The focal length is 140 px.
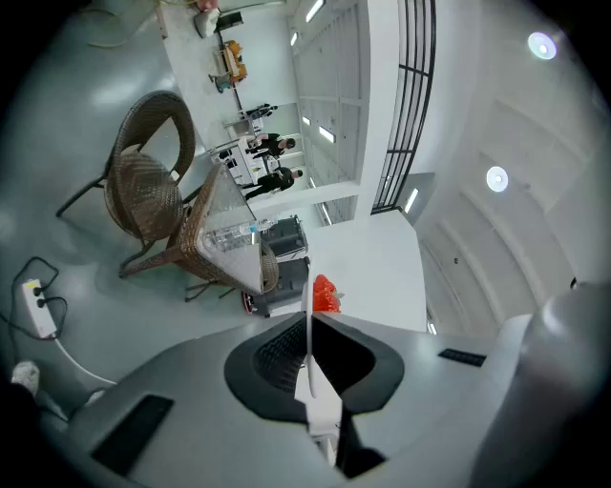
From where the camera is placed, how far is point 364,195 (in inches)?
107.30

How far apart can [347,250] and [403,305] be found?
1.467 m

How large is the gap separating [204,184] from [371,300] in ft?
8.743

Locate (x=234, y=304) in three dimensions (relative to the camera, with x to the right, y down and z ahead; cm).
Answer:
(-83.3, 72.5, 148.9)

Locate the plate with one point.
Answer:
(308, 320)

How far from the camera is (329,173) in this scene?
173.24 inches

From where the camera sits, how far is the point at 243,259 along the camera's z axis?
76.0 cm

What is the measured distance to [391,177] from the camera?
2.668m

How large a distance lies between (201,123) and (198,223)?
276.2 cm

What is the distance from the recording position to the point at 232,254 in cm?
64.2

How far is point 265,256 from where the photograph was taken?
1400 millimetres

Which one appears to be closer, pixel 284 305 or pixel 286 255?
pixel 284 305

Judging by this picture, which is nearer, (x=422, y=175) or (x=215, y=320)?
(x=215, y=320)

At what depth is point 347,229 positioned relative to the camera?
3.135 metres

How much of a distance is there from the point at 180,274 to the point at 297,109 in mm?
6552

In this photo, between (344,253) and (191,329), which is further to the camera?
(344,253)

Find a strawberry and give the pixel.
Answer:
[326, 294]

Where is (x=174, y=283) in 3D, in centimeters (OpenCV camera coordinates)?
(-95.4, 30.1, 80.3)

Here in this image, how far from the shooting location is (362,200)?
2.826 m
